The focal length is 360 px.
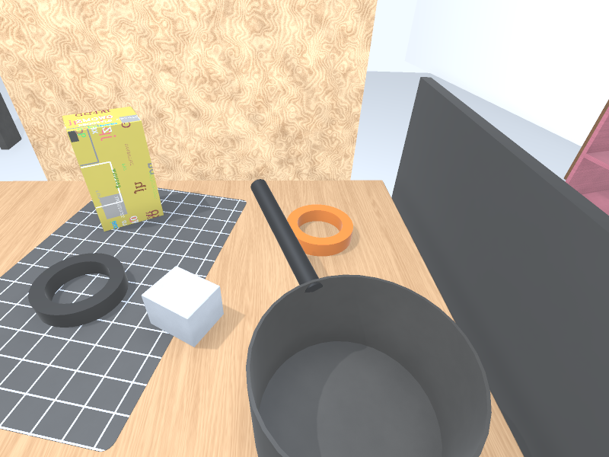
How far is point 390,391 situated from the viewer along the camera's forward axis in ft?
1.300

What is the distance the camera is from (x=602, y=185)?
4.473 feet

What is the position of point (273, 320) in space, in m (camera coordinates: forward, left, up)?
(0.351, 0.030, -0.090)

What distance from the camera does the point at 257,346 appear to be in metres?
0.327

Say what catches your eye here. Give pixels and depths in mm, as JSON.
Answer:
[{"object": "pot", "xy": [360, 368], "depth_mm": 416}, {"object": "box", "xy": [183, 305], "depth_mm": 410}]

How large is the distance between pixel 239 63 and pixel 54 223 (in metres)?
0.551

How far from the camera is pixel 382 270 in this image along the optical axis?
1.810 feet

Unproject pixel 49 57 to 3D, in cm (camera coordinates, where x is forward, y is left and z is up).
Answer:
(83.3, 59.5, 39.9)

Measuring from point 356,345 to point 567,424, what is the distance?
0.217 meters

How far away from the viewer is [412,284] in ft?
1.746

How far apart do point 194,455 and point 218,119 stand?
813 millimetres

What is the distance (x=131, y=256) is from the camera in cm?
54.7

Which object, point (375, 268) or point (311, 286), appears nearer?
point (311, 286)

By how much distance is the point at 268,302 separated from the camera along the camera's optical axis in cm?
49.1

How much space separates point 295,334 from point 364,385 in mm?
95

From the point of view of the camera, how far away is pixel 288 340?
15.76 inches

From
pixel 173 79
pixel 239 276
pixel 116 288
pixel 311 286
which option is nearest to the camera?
pixel 311 286

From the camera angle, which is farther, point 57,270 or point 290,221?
point 290,221
